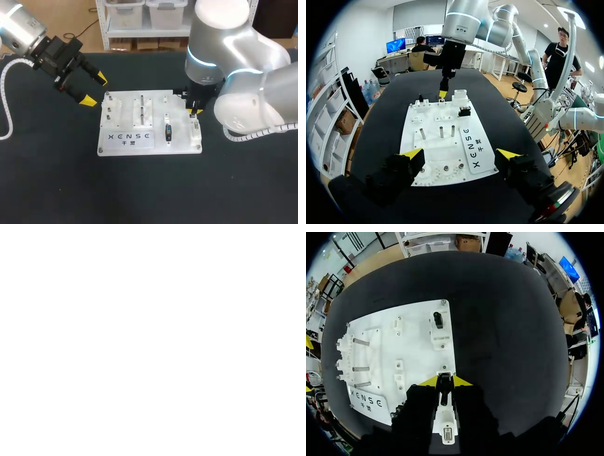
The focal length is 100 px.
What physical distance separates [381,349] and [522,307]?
0.318 m

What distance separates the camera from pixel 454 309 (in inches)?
6.86

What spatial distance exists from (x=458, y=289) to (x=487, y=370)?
0.546ft

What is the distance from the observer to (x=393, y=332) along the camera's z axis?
0.531ft

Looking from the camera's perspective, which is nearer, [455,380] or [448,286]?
[455,380]

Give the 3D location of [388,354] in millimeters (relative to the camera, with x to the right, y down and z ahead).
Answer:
(-111, 25, 153)

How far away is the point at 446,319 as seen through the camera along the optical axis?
0.142m

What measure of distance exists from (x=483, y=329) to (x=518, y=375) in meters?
0.114

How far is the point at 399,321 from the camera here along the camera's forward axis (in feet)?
0.511

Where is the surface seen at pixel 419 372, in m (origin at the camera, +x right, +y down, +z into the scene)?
(-0.047, 0.049, 0.147)

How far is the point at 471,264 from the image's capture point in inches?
8.07

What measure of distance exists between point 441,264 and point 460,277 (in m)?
0.074

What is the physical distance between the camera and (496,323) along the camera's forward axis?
168 millimetres

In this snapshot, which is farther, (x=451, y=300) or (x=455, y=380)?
(x=451, y=300)

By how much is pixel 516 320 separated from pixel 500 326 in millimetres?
48

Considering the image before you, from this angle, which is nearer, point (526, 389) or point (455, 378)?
point (455, 378)

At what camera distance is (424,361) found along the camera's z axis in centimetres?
15.0

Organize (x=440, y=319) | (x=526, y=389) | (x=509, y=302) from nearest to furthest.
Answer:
(x=440, y=319) → (x=526, y=389) → (x=509, y=302)

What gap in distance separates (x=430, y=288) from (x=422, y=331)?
10.0 centimetres

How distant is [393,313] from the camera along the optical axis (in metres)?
0.171

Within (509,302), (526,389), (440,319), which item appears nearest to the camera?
(440,319)

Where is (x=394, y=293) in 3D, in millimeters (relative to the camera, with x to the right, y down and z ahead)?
(-130, -114, 187)

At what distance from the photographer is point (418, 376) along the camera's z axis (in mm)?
146
